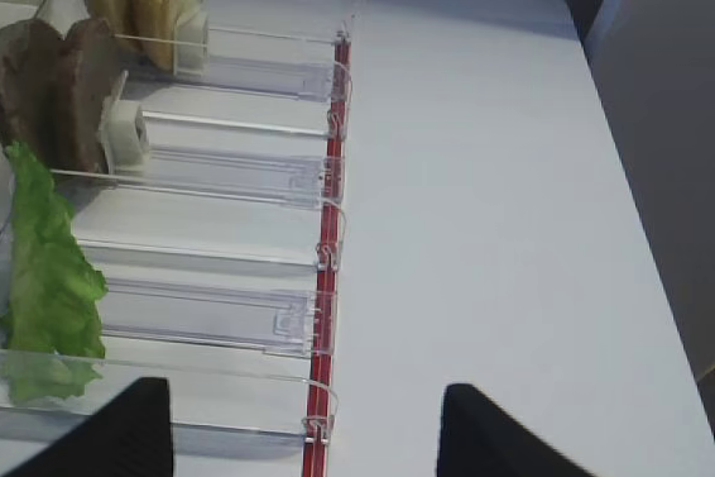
- Am I, at my fingertips, closer than 40 centimetres to the red strip near x=331, y=290? True or false?
- true
- In which lateral direction, left or right, does the lettuce near x=47, y=277 sit relative to the gripper? Answer in a sentence.
- To reach the lettuce near x=47, y=277, the hand has to go left.
- Tell me how much farther the gripper must advance to line up with the lettuce near x=47, y=277. I need it in centimeters. Answer in a sentence.
- Along where the gripper points, the separation between its tips and the lettuce near x=47, y=277 is 13.7 centimetres.
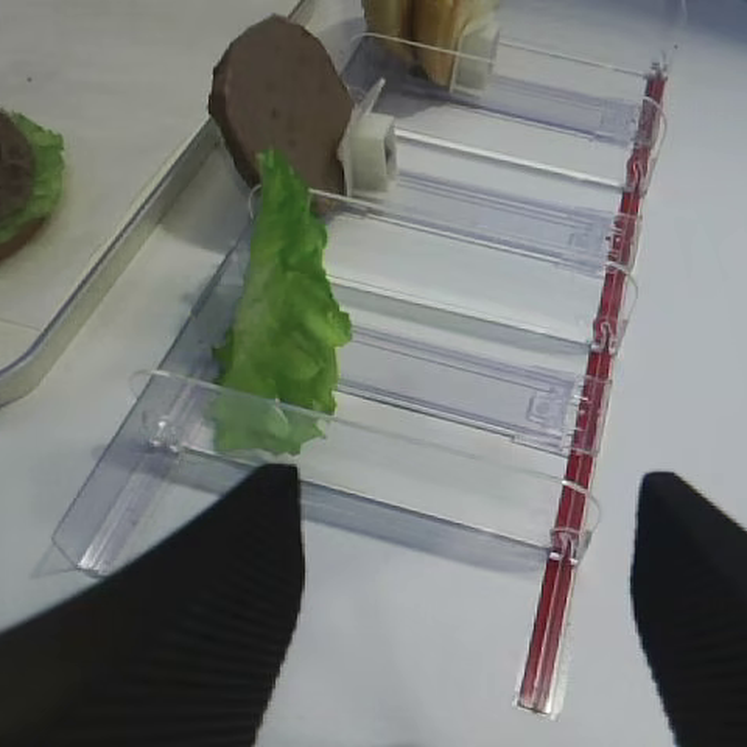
- Am I, at my fingertips, closer than 40 centimetres to the lettuce leaf near x=284, y=312? True or false?
- true
- In which lateral direction, left or right, does the spare patty near x=280, y=97 sit relative to the gripper? Answer in a sentence.
- To reach the spare patty near x=280, y=97, the hand has to go left.
- Tell me how much farther the gripper must advance to line up with the spare patty near x=280, y=97. I need it in centimeters. Answer in a sentence.
- Along where the gripper points, the separation between its tips and the spare patty near x=280, y=97 is 26.6 centimetres.
